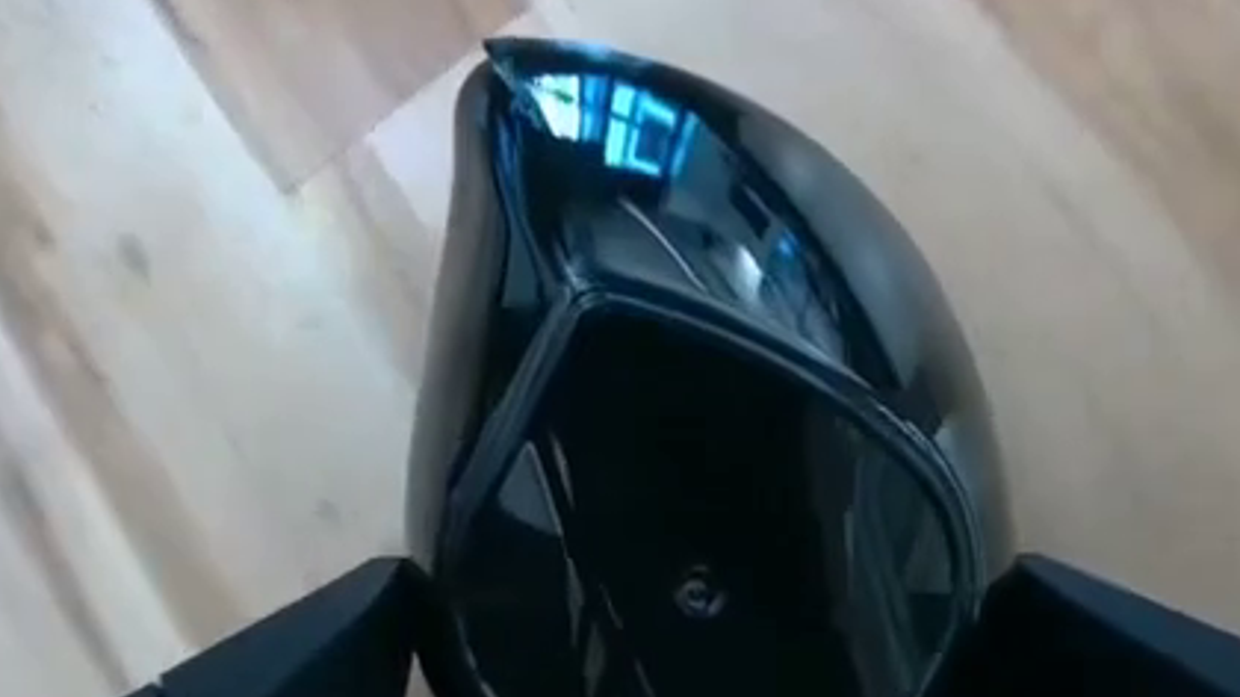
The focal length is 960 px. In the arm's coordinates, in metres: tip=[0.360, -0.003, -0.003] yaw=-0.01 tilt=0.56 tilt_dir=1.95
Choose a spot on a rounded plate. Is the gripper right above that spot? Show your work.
Rounded plate: pixel (698, 459)
Going straight down, the gripper lands at: (721, 590)
Offset right in the image ≈ 0.001 m
Offset up in the image ≈ 0.013 m
Image right, in the arm's axes = (cos(yaw), sin(yaw)) = (cos(-0.01), sin(-0.01)) = (1.000, -0.010)
Image up, in the arm's axes = (-sin(yaw), cos(yaw)) = (0.010, 1.000)
Move = offset right × image right + offset up × image up = 0.001 × (1.000, -0.010) + 0.013 × (0.010, 1.000) = (0.001, 0.013) m
Target = tip + move = (0.360, -0.003) + (0.001, 0.013) = (0.361, 0.010) m
Distance to move = √(0.001² + 0.013²) = 0.013 m
Lined up (within 0.02 m)? 0.013 < 0.02, so yes
